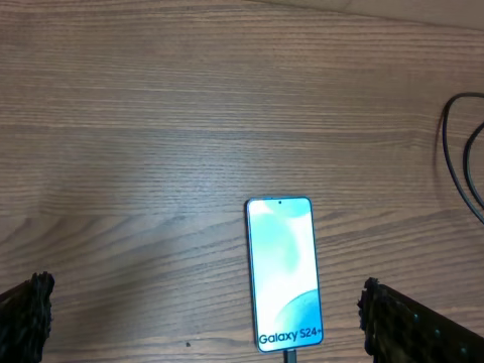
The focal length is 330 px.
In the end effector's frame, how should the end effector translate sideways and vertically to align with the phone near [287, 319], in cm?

right: 8.2 centimetres; down: 20.7 centimetres

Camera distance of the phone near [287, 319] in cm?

34.2 centimetres

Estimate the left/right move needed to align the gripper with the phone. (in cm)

right: 8.2 centimetres

